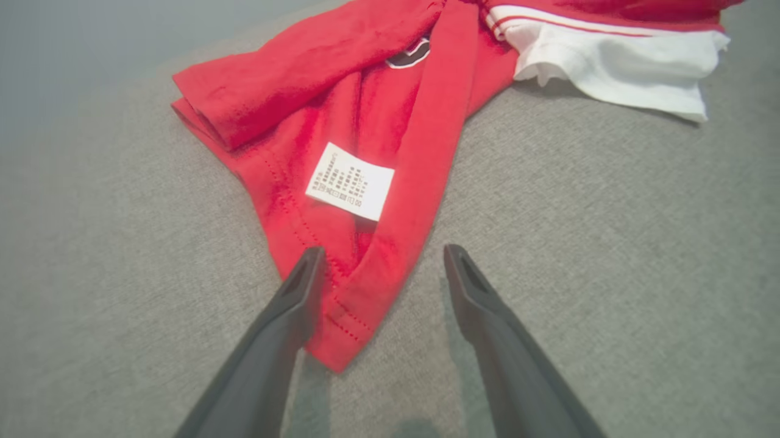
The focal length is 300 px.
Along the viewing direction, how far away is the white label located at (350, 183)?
13.2 cm.

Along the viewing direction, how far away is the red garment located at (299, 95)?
15.5 cm.

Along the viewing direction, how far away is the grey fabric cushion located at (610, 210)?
13.3 cm.

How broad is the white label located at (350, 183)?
3.3 cm.

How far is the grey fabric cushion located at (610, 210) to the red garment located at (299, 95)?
15.8 cm.

